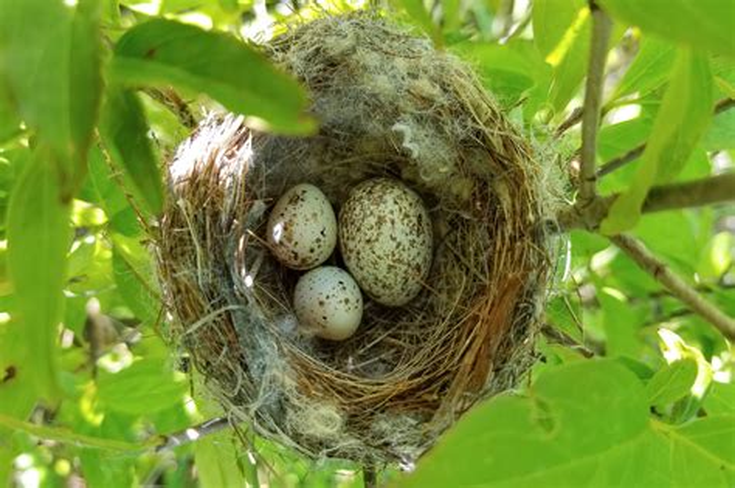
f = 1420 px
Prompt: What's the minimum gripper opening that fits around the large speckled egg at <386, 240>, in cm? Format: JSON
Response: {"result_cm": 1.5}

